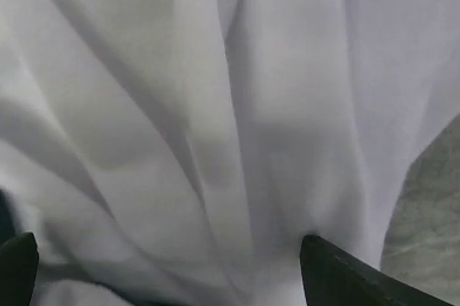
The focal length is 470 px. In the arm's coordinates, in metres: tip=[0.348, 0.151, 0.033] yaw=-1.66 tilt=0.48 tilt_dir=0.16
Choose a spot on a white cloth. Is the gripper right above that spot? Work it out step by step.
White cloth: pixel (190, 88)
Where the gripper would land: (165, 247)
Error right in the image ≈ 0.009 m
Error up in the image ≈ 0.054 m
Image right, in the arm's axes = (cos(yaw), sin(yaw)) = (cos(-1.66), sin(-1.66)) = (-0.089, -0.996)
Image up, in the arm's axes = (-sin(yaw), cos(yaw)) = (0.996, -0.089)
Move = error right · image right + error up · image up = 0.009 · (-0.089, -0.996) + 0.054 · (0.996, -0.089) = (0.053, -0.014) m
New position = tip + move = (0.348, 0.151) + (0.053, -0.014) = (0.401, 0.137) m
Length of the move = √(0.053² + (-0.014)²) = 0.055 m
Lined up (within 0.02 m)? 0.055 ≥ 0.02, so no
